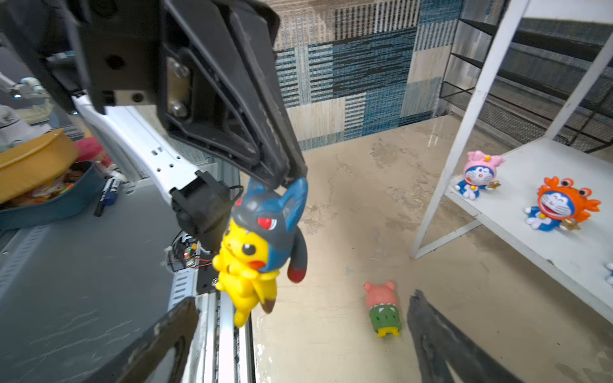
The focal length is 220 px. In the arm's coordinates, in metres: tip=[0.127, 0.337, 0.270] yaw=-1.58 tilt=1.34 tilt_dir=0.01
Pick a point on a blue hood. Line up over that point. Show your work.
Blue hood: pixel (276, 237)
Spot straight below the gripper: below the image
Error right in the image ≈ -0.009 m
Error up in the image ≈ 0.020 m
Image right, in the arm's axes = (cos(yaw), sin(yaw)) = (cos(-1.58), sin(-1.58)) = (-0.009, -1.000)
Image up, in the arm's axes = (-sin(yaw), cos(yaw)) = (1.000, -0.009)
Move = error right * image right + error up * image up = -0.009 * (-0.009, -1.000) + 0.020 * (1.000, -0.009) = (0.020, 0.009) m
New position = tip + move = (0.127, 0.337) + (0.020, 0.009) = (0.147, 0.346) m
Length of the move = sqrt(0.020^2 + 0.009^2) = 0.022 m
Lined up already (within 0.02 m)? 0.022 >= 0.02, so no
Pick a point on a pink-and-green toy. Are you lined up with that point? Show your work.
Pink-and-green toy: pixel (383, 308)
Spot straight below the gripper: below the image
Error right in the image ≈ 0.094 m
Error up in the image ≈ 0.085 m
Image right, in the arm's axes = (cos(yaw), sin(yaw)) = (cos(-1.58), sin(-1.58)) = (-0.009, -1.000)
Image up, in the arm's axes = (-sin(yaw), cos(yaw)) = (1.000, -0.009)
Move = error right * image right + error up * image up = 0.094 * (-0.009, -1.000) + 0.085 * (1.000, -0.009) = (0.084, -0.095) m
New position = tip + move = (0.127, 0.337) + (0.084, -0.095) = (0.211, 0.242) m
Length of the move = sqrt(0.084^2 + (-0.095)^2) = 0.127 m
Lined up (within 0.02 m)? 0.127 >= 0.02, so no
